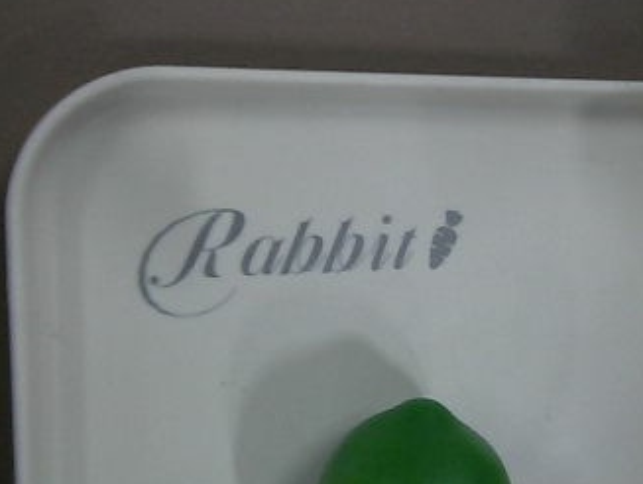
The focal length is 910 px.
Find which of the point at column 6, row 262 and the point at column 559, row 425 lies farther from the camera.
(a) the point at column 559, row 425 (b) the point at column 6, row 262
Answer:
a
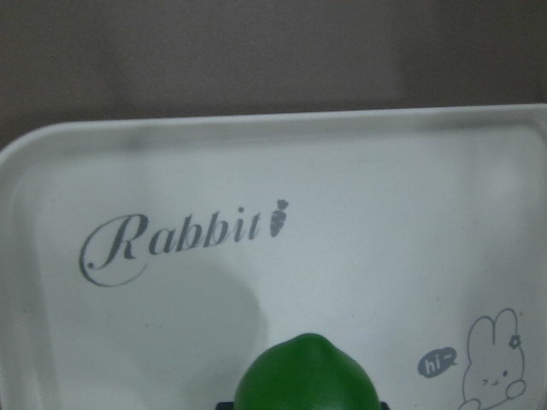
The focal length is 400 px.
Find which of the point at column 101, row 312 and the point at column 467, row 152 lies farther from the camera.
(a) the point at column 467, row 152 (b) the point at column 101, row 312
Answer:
a
